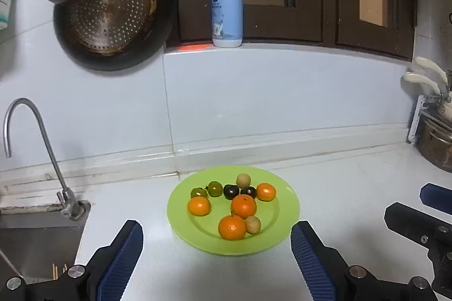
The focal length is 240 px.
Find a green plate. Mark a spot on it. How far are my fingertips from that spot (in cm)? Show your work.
Where the fingertips would meet: at (216, 223), depth ≈ 13.1 cm
Green plate: at (278, 214), depth ≈ 37.1 cm
Forward = object depth - fingertip depth = 37.1 - 13.1 = 24.0 cm
Right of the fingertips ≈ 10.0 cm
Down from the fingertips ≈ 5.1 cm
Total distance = √(forward² + right² + down²) = √(24.0² + 10.0² + 5.1²) = 26.5 cm
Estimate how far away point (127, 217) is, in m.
0.390
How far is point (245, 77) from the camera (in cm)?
43.6
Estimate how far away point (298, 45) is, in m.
0.467
